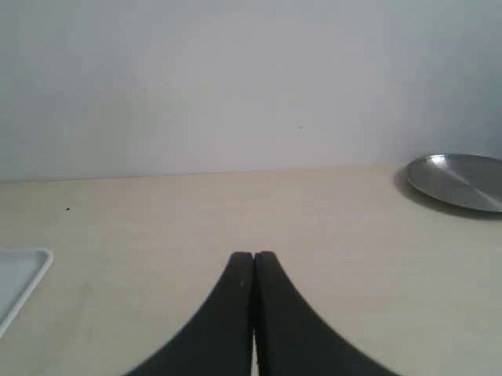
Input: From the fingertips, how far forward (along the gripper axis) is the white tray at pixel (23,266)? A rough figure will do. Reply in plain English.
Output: 12 inches or so.
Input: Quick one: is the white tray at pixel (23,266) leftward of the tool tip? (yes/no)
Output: Yes.
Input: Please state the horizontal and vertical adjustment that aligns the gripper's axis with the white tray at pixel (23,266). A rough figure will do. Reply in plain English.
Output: The gripper should go 10 inches to the left and 8 inches down.
